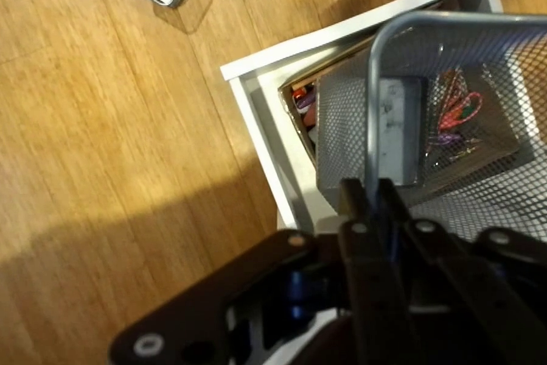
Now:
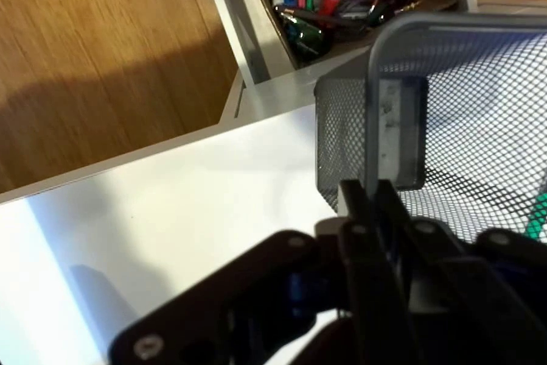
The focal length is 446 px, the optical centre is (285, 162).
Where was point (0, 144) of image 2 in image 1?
[18, 290]
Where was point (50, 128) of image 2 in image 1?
[71, 270]
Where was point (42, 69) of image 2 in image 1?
[69, 210]
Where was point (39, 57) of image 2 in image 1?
[67, 198]
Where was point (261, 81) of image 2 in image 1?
hidden
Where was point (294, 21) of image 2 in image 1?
hidden
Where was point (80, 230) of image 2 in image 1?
out of view
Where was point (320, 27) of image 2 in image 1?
hidden
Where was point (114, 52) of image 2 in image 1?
[143, 190]
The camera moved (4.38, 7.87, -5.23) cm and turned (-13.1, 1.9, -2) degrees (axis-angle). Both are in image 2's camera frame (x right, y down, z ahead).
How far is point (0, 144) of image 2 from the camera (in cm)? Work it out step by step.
In image 1: (18, 290)
Lens distortion: small
Corrected for the turn = (18, 290) rotated by (13.1, -1.9, 2) degrees = (5, 177)
Parallax in y = 177 - 144 = 33 px
Pixels from centre = 177 - 162 = 15 px
Depth = (focal length × move down - pixels from centre × move ahead) / parallax = (446 × 7.87 - 15 × (-5.23)) / 33 = (3510.02 - (-78.45)) / 33 = 3588.47 / 33 = 108.7 cm
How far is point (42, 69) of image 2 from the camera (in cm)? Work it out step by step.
In image 1: (69, 210)
Lens distortion: small
Corrected for the turn = (69, 210) rotated by (13.1, -1.9, 2) degrees = (50, 100)
Parallax in y = 100 - 69 = 31 px
Pixels from centre = 100 - 162 = -62 px
Depth = (focal length × move down - pixels from centre × move ahead) / parallax = (446 × 7.87 - (-62) × (-5.23)) / 31 = (3510.02 - 324.26) / 31 = 3185.76 / 31 = 102.8 cm
